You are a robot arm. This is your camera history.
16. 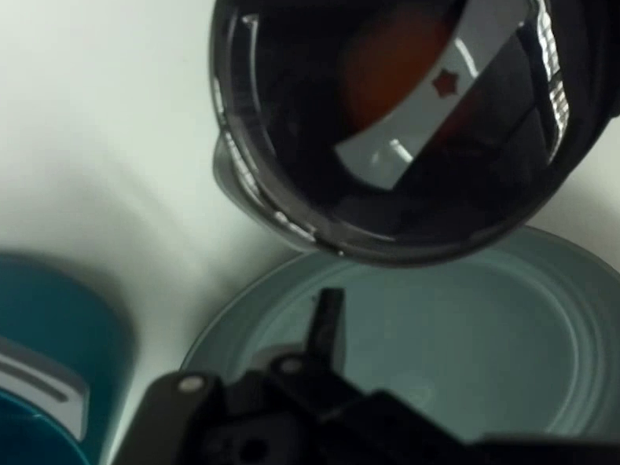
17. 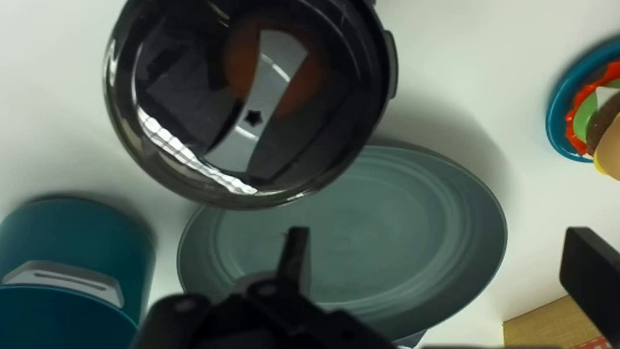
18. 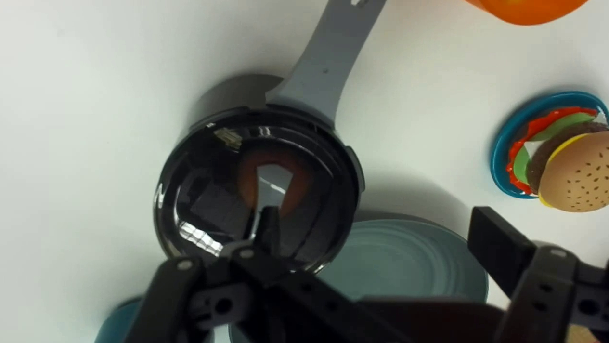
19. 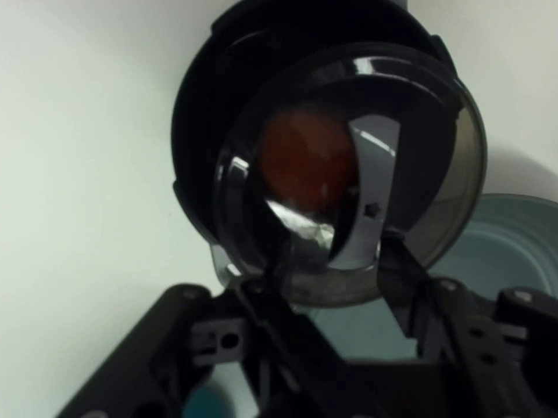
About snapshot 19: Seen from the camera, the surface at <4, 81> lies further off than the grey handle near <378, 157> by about 66 mm.
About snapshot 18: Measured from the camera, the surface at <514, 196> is 323 mm away.
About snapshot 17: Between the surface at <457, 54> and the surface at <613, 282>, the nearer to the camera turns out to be the surface at <613, 282>.
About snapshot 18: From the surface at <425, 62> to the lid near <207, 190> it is 182 mm.
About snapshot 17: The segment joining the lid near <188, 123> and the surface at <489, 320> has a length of 429 mm.
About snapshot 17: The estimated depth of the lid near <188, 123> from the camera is 208 mm.
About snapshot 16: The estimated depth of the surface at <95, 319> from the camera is 280 mm.
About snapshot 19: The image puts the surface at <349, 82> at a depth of 139 mm.
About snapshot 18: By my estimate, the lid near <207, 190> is 194 mm from the camera.
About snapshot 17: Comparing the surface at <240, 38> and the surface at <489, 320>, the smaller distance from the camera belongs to the surface at <240, 38>.
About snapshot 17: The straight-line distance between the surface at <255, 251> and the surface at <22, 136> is 183 mm.
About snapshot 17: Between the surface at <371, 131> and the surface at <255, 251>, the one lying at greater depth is the surface at <255, 251>.
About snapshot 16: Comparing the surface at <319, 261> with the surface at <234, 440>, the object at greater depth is the surface at <319, 261>.
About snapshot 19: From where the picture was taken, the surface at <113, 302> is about 270 mm away.
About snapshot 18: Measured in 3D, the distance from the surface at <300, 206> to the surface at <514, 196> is 229 mm.
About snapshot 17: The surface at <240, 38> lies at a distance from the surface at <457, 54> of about 158 mm.
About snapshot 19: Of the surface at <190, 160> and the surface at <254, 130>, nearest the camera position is the surface at <254, 130>.
